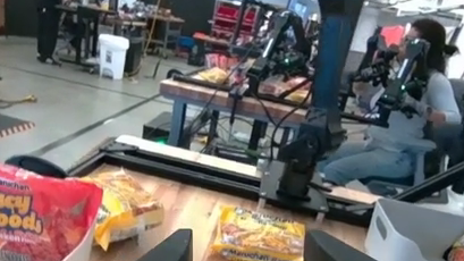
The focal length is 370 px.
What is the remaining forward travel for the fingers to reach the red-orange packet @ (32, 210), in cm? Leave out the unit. 24.1
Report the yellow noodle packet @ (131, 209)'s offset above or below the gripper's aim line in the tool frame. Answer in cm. down: 12.9
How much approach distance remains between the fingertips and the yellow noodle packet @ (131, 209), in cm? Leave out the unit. 31.7
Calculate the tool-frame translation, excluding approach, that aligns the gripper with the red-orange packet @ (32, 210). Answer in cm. left: 20.1 / down: 9.7
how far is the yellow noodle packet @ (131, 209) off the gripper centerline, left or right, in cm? left: 12.1
